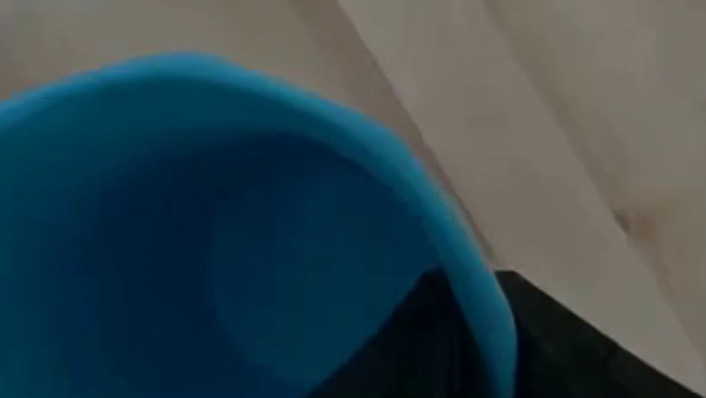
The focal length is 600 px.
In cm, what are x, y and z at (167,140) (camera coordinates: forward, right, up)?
(11.2, -3.3, 1.1)

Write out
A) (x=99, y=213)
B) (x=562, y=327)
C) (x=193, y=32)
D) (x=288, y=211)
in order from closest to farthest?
(x=562, y=327) → (x=99, y=213) → (x=288, y=211) → (x=193, y=32)

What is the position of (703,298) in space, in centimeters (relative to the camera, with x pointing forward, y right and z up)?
(21.2, 13.4, -3.8)

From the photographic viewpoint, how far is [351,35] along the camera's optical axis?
0.754ft

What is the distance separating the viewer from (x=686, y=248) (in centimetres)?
21.3

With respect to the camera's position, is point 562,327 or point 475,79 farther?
point 475,79

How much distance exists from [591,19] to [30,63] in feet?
0.714

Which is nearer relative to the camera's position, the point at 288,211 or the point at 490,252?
the point at 288,211

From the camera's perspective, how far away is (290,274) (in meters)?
0.154

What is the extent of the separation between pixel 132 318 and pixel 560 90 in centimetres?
16.6

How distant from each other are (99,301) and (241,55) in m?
0.132

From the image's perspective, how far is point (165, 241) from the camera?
0.141m

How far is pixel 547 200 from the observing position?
0.220m

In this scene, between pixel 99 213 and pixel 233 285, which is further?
pixel 233 285

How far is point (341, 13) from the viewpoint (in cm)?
23.0

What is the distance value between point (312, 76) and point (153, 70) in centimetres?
15.3

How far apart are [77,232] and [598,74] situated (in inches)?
7.25

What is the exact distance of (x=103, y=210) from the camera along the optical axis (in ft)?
0.393

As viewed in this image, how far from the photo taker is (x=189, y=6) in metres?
0.238

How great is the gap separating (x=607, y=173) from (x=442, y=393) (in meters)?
0.179

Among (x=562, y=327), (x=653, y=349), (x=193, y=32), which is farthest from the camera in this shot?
(x=193, y=32)

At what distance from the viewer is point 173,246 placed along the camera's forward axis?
14.4 cm

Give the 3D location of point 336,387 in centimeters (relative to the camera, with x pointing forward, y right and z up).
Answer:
(6.5, -0.2, -2.1)
